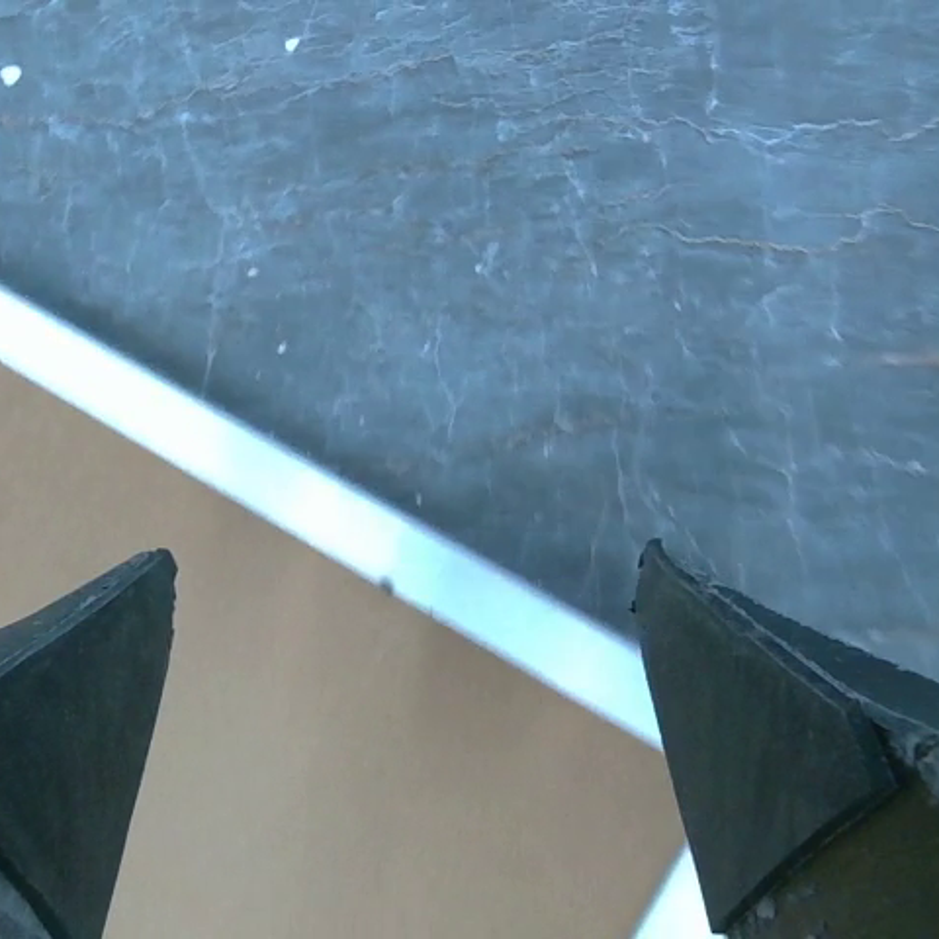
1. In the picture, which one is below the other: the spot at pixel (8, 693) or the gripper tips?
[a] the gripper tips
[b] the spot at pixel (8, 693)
b
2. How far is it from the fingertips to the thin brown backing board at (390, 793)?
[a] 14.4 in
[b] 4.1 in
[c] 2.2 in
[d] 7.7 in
b
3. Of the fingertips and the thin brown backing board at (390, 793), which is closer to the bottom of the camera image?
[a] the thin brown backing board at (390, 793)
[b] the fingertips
a
